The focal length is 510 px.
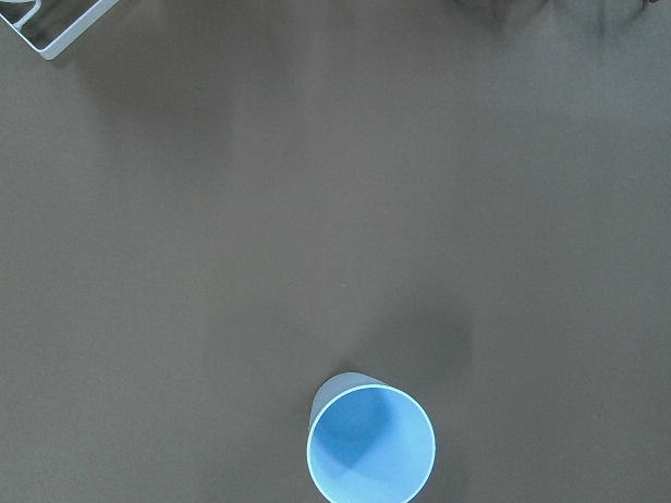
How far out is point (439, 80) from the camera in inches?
15.63

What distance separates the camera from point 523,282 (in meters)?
0.400

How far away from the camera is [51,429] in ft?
1.150

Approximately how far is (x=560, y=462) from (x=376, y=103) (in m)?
0.316

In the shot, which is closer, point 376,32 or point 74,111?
point 74,111

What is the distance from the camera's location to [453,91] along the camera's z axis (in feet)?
1.306

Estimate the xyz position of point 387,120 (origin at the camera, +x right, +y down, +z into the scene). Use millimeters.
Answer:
(40, -101, 390)

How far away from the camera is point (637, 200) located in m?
0.416

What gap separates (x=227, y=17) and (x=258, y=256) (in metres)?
0.179

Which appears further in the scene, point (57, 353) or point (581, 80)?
point (581, 80)

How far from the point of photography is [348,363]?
0.380 m

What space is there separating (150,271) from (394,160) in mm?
199

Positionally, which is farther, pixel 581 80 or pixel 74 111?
pixel 581 80

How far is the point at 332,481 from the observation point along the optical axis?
12.67 inches

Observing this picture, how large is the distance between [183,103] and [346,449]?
280 millimetres

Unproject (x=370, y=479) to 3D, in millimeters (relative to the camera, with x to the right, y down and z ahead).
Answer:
(24, 152, 336)

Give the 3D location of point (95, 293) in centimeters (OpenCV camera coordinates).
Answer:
(-17.0, 3.0, 35.8)

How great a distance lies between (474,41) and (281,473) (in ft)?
1.189

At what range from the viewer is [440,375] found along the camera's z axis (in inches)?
15.33

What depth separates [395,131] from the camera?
39.1 centimetres

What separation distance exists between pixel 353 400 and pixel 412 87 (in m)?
0.243
